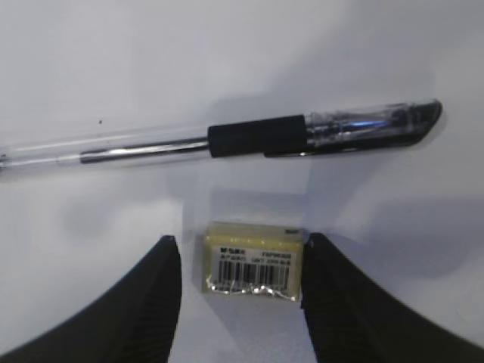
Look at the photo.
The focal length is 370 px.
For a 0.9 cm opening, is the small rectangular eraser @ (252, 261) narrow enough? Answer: No.
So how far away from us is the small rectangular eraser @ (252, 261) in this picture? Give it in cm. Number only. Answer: 11.7
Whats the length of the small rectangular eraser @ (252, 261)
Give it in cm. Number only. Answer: 3.1
